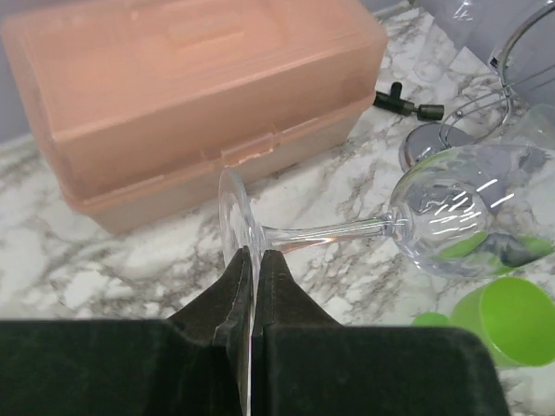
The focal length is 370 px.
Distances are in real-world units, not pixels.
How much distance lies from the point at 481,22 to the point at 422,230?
2.581 ft

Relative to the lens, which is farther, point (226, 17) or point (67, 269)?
point (67, 269)

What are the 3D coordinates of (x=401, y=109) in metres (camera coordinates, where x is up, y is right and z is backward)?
(0.176, 0.222, -0.654)

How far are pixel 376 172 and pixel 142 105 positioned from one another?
386 millimetres

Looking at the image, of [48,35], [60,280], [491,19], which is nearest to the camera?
[48,35]

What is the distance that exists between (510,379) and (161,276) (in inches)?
19.00

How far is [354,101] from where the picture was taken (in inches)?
19.88

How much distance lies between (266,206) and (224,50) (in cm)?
23.2

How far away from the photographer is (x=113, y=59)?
375 millimetres

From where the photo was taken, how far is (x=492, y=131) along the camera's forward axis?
0.661 metres

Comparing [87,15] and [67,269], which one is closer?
[87,15]

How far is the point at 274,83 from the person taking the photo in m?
0.404

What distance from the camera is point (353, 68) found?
17.67 inches

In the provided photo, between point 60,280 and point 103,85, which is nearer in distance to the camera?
point 103,85

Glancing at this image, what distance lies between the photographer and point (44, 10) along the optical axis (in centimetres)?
39.3

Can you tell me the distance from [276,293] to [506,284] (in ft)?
1.155

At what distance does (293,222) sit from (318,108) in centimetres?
16.8

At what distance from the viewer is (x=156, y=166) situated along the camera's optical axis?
1.344ft

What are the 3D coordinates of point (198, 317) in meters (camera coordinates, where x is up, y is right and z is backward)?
(-0.024, -0.018, -0.080)

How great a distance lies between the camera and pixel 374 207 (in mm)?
572

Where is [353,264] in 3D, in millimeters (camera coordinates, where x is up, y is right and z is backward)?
(-81, 110, -524)

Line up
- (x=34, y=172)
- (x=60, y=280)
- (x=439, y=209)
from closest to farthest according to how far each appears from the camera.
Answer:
1. (x=439, y=209)
2. (x=60, y=280)
3. (x=34, y=172)

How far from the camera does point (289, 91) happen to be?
425 mm
